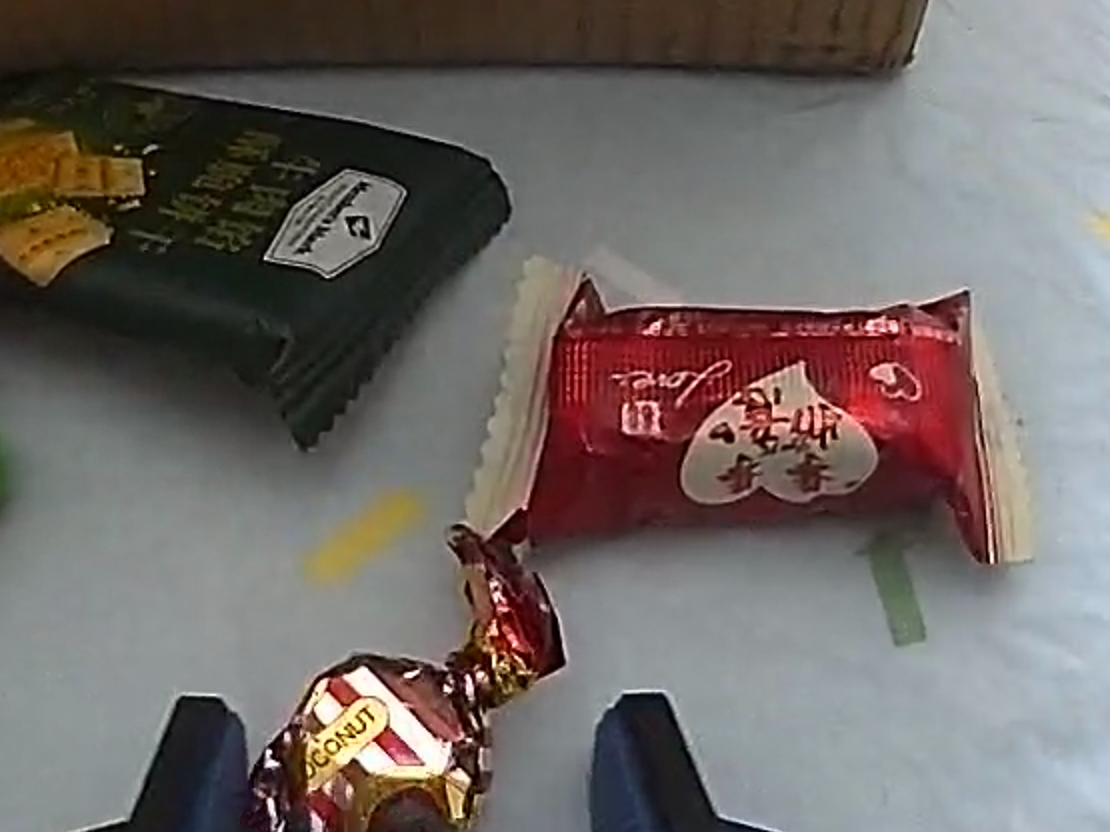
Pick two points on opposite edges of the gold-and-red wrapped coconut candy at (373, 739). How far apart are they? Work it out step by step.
True size ≈ 2.0 cm
Opposite edges: (305, 690), (478, 813)
Size in the image = sqrt((478 - 305)^2 + (813 - 690)^2) = 212 px
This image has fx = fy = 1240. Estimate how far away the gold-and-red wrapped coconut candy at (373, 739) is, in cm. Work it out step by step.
Depth = focal length * true size / size in the image = 1240 * 2.0 / 212 = 11.7 cm
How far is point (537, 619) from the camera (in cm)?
12.4
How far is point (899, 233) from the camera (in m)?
0.157
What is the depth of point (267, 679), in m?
0.134
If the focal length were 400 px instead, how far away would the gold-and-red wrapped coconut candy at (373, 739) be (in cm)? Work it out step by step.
Depth = focal length * true size / size in the image = 400 * 2.0 / 212 = 3.8 cm
